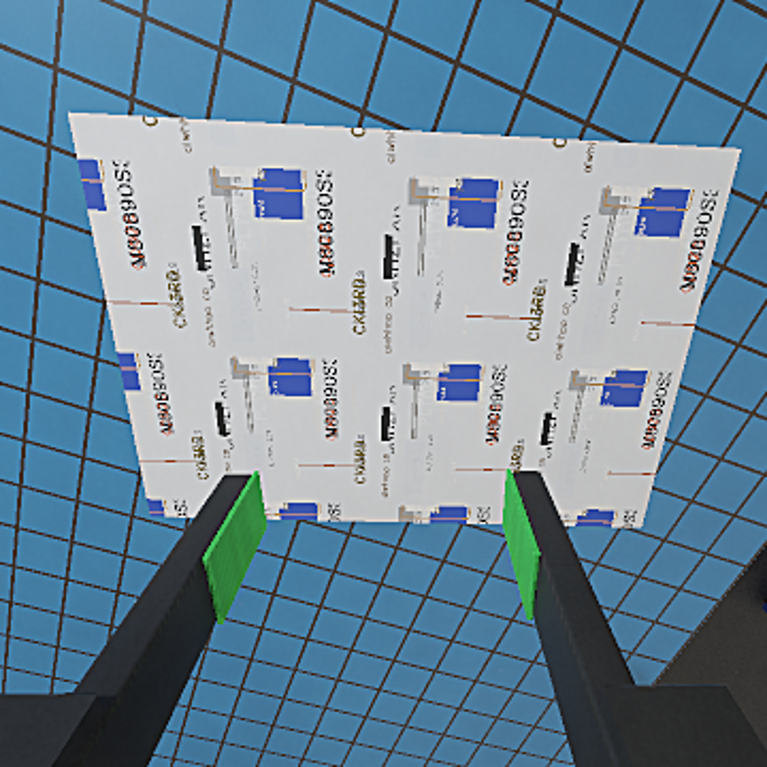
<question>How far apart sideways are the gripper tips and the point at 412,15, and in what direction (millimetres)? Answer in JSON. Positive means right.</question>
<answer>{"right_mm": 8}</answer>
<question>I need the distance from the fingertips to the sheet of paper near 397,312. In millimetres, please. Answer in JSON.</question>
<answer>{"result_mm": 122}</answer>
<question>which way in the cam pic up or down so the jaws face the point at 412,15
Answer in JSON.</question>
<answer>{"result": "up"}</answer>
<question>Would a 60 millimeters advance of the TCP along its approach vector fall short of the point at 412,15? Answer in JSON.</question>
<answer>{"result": true}</answer>
